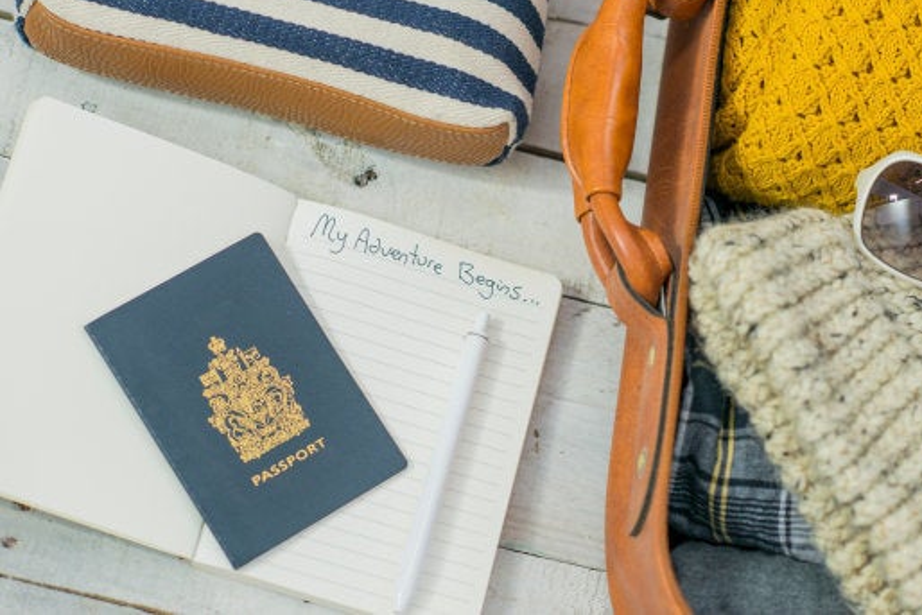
How far should the jaws open to grab the navy blue passport?
Answer:
8.9 centimetres
How far is the navy blue passport from where the picture was taken?
Answer:
67.8 centimetres
What would the navy blue passport measure tip to tip?
Answer:
12.6 centimetres
